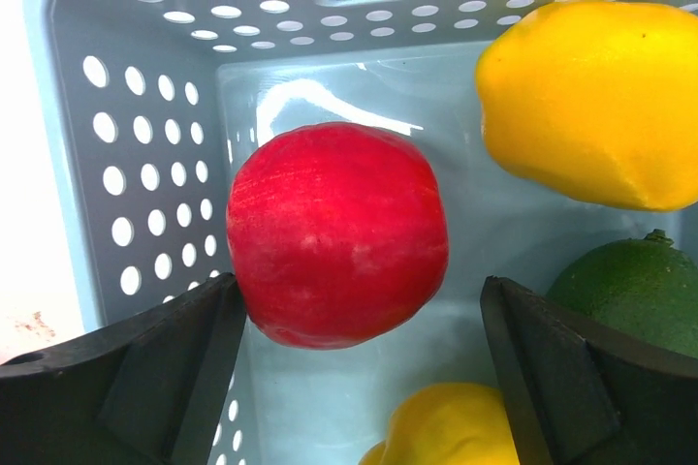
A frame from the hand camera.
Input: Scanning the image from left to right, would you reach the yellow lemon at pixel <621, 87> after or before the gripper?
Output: After
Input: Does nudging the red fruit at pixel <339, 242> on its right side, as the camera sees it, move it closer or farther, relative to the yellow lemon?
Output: Farther
